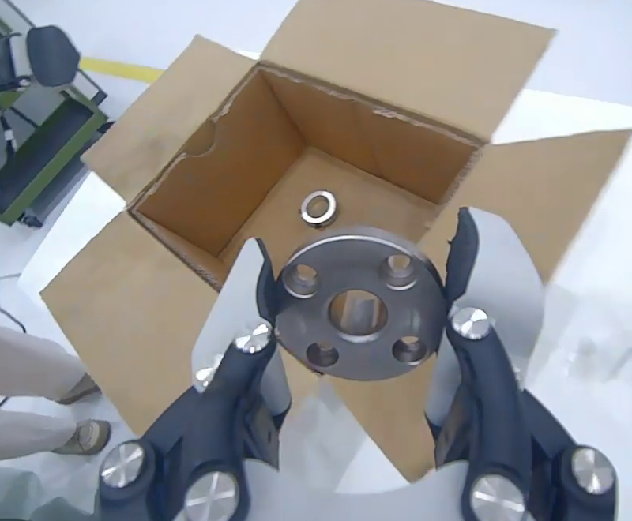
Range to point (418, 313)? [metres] That's 0.10 metres.
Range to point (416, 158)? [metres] That's 0.39 metres.
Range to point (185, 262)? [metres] That's 0.38 metres.
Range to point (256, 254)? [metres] That's 0.12 metres.
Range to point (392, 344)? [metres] That's 0.11 metres.
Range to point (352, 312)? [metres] That's 0.12 metres.
